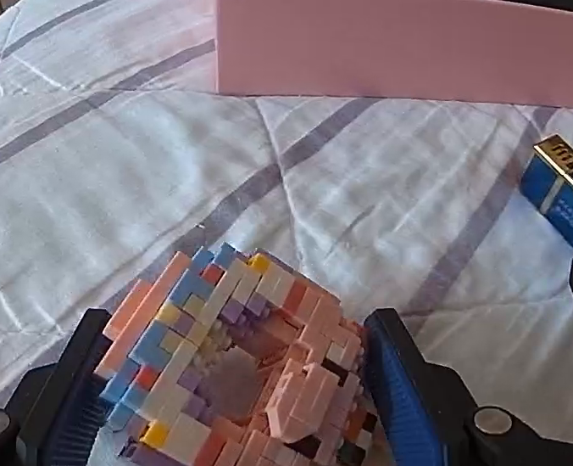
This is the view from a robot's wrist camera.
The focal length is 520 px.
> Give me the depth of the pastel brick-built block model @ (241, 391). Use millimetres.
The depth is 95 millimetres.
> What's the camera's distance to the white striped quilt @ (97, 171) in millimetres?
It's 153 millimetres away.
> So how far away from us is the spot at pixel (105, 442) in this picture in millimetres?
105 millimetres or so.
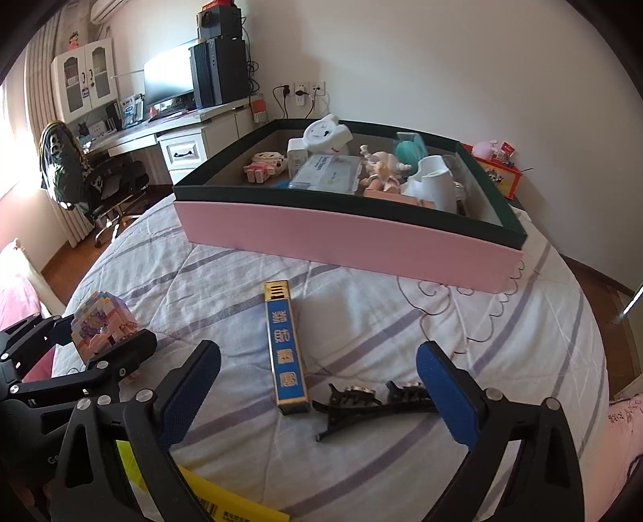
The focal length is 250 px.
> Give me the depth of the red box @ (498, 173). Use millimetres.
The depth is 871 millimetres.
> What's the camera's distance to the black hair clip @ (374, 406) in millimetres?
It's 107 millimetres away.
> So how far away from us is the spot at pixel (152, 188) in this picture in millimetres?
1812 millimetres or so.
